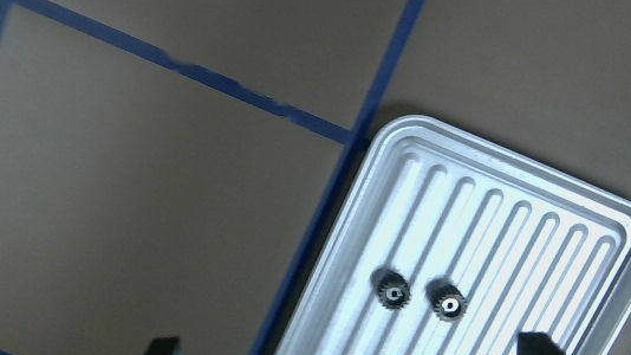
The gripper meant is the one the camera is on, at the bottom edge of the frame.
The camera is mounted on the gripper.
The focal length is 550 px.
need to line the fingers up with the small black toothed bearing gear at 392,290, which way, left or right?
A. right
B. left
A
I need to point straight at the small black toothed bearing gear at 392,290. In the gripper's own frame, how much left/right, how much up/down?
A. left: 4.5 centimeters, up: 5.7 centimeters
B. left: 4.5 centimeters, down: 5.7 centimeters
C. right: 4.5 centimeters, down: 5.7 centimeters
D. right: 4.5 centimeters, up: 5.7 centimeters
C
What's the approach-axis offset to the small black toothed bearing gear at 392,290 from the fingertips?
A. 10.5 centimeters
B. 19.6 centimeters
B
